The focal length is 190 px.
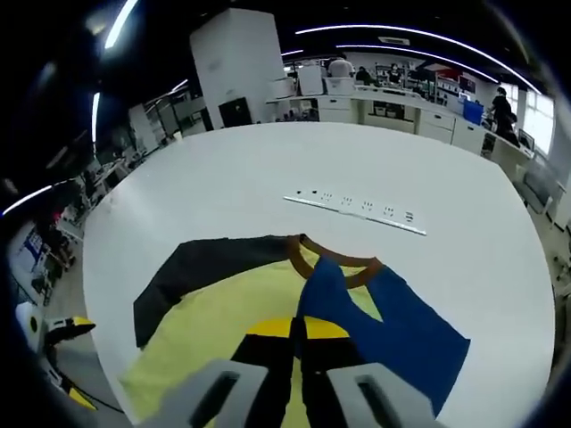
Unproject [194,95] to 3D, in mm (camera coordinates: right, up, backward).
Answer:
(-1639, 2214, -2206)

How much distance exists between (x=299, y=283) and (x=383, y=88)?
4.925 m

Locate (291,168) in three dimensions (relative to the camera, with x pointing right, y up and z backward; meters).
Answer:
(-0.007, 0.163, -0.490)

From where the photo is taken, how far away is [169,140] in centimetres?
435.6

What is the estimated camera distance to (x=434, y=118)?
49.95 inches

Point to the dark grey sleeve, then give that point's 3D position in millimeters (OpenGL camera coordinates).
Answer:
(197, 267), at (-165, -66, -288)

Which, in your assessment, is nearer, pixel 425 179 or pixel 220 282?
pixel 220 282

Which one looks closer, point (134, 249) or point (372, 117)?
point (134, 249)

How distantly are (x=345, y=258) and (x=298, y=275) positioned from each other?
0.074 meters

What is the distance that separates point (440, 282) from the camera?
0.210 metres

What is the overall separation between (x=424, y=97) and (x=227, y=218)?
564.5 centimetres

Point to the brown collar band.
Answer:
[335,254]

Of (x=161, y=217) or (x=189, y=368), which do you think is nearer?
(x=189, y=368)

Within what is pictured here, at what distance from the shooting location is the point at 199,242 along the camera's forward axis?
33.5cm

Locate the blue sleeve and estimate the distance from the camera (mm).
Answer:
[393,334], 176 mm

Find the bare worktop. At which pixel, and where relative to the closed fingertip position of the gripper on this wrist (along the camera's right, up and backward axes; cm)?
(267, 160), offset (-9.4, 26.8, -42.6)

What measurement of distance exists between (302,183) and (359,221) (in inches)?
6.81

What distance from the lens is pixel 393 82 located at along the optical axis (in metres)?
3.342

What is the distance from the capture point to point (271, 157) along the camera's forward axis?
22.35 inches

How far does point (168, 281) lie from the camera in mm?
281

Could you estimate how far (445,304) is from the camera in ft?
0.607
